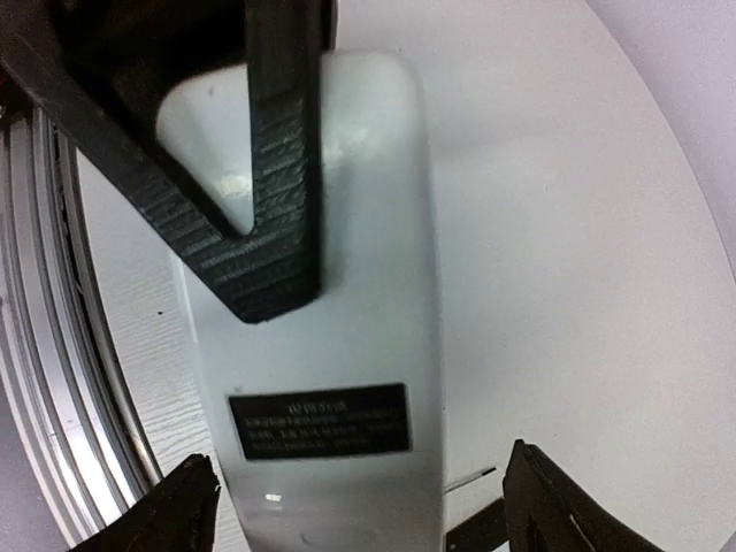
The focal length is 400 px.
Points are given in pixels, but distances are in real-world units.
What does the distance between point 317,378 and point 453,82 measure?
36.8 cm

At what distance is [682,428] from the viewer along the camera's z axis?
1.069 ft

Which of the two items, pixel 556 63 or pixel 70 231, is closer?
pixel 70 231

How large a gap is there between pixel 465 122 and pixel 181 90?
0.33 meters

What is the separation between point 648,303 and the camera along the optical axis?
34.6 centimetres

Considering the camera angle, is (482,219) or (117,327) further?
(482,219)

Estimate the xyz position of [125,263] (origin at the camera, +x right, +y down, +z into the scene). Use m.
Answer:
(-0.187, -0.010, 0.279)

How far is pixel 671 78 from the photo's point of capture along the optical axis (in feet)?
1.32

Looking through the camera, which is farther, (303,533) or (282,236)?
(303,533)

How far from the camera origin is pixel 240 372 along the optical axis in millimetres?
79

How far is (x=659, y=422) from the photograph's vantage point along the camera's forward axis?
0.32 meters

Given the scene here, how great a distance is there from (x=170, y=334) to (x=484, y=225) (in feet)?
0.89

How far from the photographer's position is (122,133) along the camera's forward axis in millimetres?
60

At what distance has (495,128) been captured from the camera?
354 millimetres

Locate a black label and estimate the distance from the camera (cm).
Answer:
(316,420), 8.2 cm

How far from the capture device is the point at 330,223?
0.239 feet

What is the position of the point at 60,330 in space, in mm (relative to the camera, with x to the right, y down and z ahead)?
(-238, 43, 251)

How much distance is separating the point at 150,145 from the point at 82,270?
27.9 cm
